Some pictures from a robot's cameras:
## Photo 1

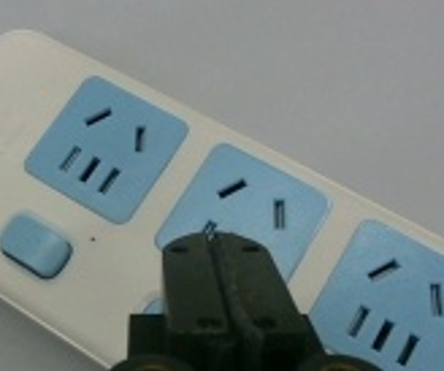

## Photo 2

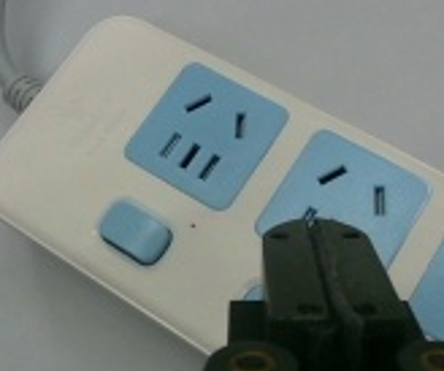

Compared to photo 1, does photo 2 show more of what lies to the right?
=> no
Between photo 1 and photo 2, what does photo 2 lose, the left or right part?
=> right
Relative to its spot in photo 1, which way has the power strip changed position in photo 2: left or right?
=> right
